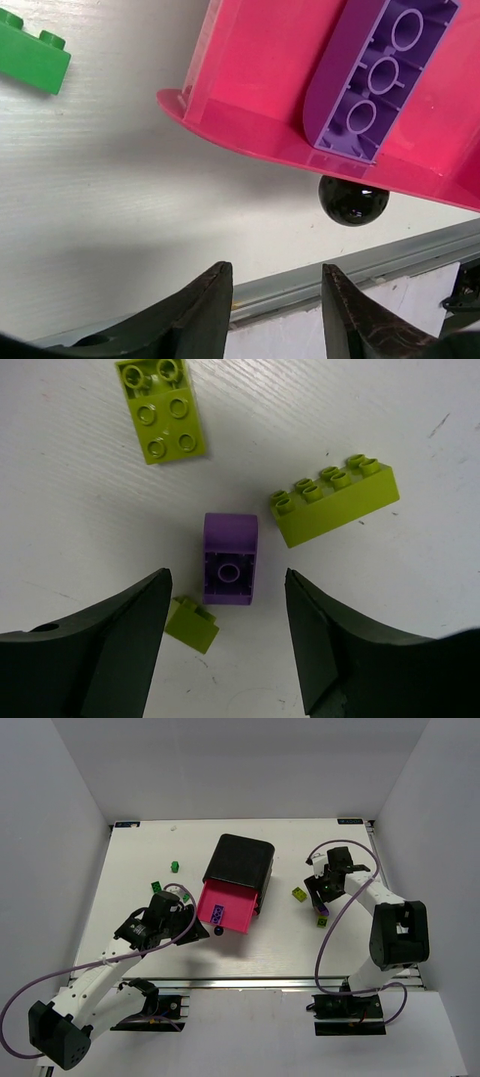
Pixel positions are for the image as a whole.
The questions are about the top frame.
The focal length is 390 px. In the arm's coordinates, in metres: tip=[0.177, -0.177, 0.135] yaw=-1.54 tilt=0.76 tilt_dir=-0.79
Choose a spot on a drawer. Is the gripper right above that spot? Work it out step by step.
Drawer: pixel (262, 64)
Spot straight below the gripper: (170, 193)
Error right in the image ≈ 0.006 m
Error up in the image ≈ 0.075 m
Image right, in the arm's axes = (cos(yaw), sin(yaw)) = (cos(-1.54), sin(-1.54)) = (0.031, -1.000)
Image up, in the arm's axes = (-sin(yaw), cos(yaw)) = (1.000, 0.031)
Move = error right × image right + error up × image up = 0.006 × (0.031, -1.000) + 0.075 × (1.000, 0.031) = (0.075, -0.004) m
Goal = tip + move = (0.177, -0.177) + (0.075, -0.004) = (0.252, -0.181) m
Distance to move = √(0.075² + (-0.004)²) = 0.075 m
Lined up (within 0.02 m)? 0.075 ≥ 0.02, so no
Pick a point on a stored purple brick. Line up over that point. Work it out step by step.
Stored purple brick: pixel (385, 73)
Spot straight below the gripper: (170, 193)
Error right in the image ≈ 0.044 m
Error up in the image ≈ 0.072 m
Image right, in the arm's axes = (cos(yaw), sin(yaw)) = (cos(-1.54), sin(-1.54)) = (0.031, -1.000)
Image up, in the arm's axes = (-sin(yaw), cos(yaw)) = (1.000, 0.031)
Move = error right × image right + error up × image up = 0.044 × (0.031, -1.000) + 0.072 × (1.000, 0.031) = (0.073, -0.042) m
Goal = tip + move = (0.177, -0.177) + (0.073, -0.042) = (0.250, -0.219) m
Distance to move = √(0.073² + (-0.042)²) = 0.084 m
Lined up before moving (within 0.02 m)? 0.084 ≥ 0.02, so no
